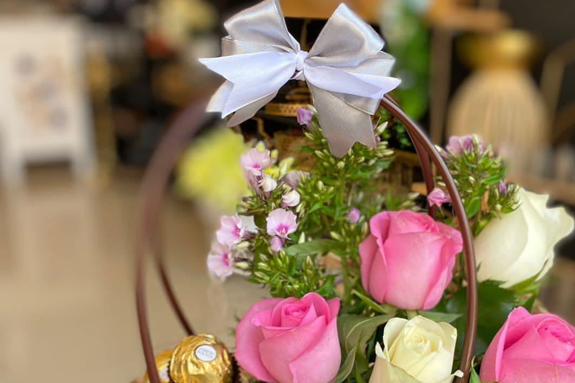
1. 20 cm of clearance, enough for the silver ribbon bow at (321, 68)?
yes
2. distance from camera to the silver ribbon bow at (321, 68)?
46.8 cm
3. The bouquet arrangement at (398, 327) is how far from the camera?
48.0 cm
